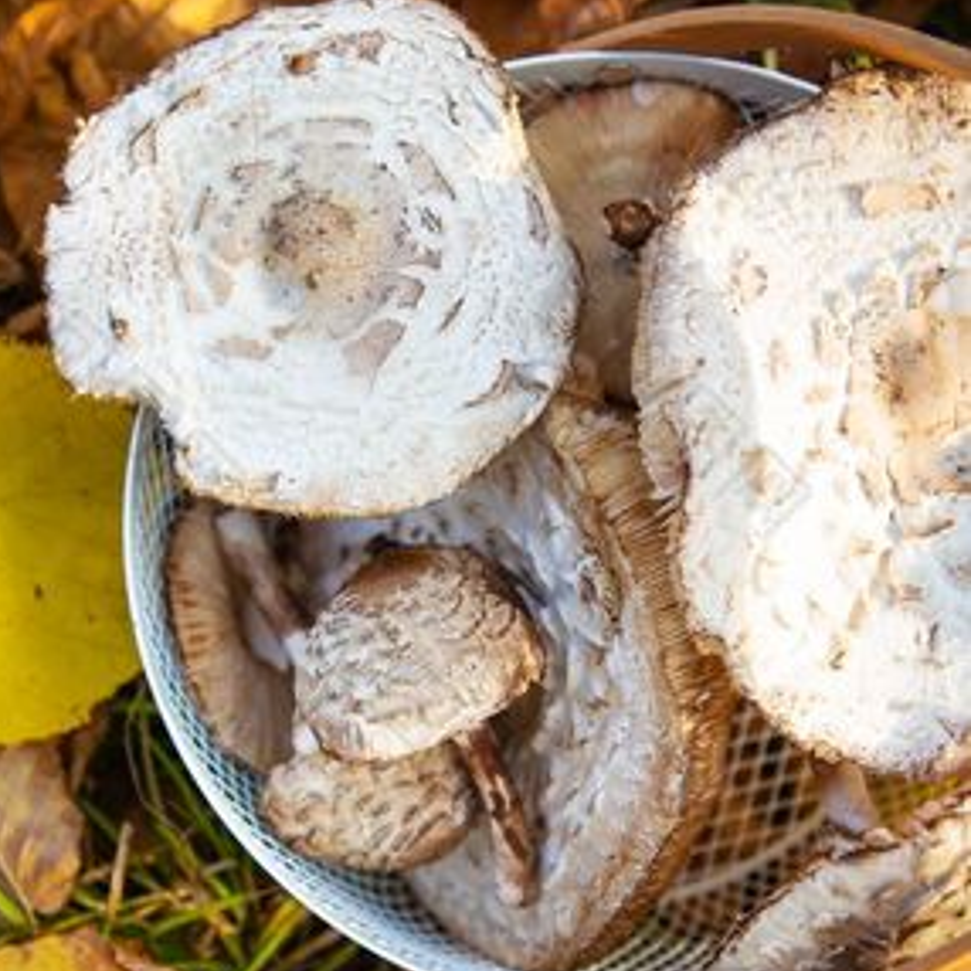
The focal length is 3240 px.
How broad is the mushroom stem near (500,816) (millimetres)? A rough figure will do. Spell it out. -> Eight millimetres
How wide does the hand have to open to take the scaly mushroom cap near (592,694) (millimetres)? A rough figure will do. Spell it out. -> One hundred fifteen millimetres
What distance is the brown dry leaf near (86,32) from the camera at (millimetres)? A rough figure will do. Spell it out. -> Seven hundred eighty-eight millimetres
